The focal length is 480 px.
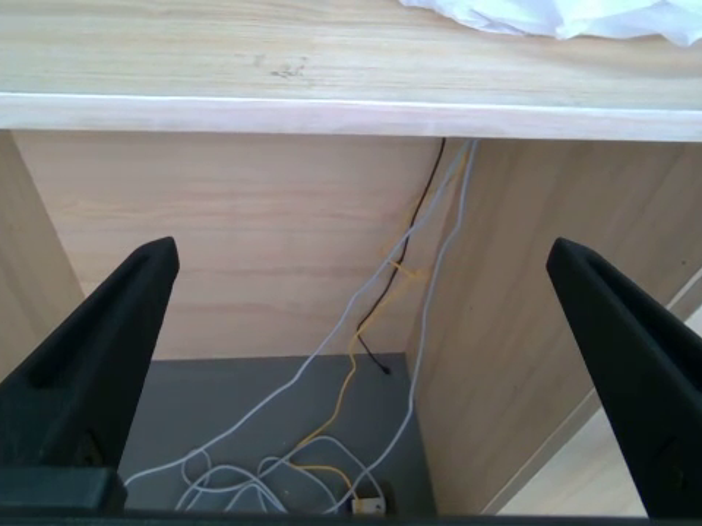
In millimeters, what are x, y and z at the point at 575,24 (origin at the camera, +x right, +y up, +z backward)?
(126, 134, -281)

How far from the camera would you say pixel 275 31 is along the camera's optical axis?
297mm

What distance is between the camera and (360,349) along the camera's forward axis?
1.22m

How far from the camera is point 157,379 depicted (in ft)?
3.83

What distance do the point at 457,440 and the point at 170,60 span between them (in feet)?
2.74

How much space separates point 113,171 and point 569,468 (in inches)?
31.71

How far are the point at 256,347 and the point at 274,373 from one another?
0.08 m

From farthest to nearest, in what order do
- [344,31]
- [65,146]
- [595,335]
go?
[65,146] → [344,31] → [595,335]

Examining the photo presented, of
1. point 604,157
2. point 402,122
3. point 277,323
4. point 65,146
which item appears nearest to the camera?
point 402,122

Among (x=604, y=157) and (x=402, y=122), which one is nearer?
(x=402, y=122)

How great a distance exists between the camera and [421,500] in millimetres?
1022

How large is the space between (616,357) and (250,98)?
0.595ft

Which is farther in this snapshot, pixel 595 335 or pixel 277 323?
pixel 277 323

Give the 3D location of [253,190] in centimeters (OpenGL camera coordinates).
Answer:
(-17.1, 12.6, -85.8)

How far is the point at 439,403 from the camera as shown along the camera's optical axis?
98.9cm

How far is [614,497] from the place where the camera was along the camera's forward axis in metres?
0.72

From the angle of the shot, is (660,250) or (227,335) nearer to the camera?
(660,250)

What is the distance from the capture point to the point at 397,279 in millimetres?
1051

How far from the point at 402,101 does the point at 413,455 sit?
993 millimetres

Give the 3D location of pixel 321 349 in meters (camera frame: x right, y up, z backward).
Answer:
(-0.074, -0.219, -1.210)

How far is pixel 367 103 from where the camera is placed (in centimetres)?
22.8

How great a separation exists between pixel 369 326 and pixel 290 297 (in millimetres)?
212

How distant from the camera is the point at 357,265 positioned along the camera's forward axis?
101.4cm
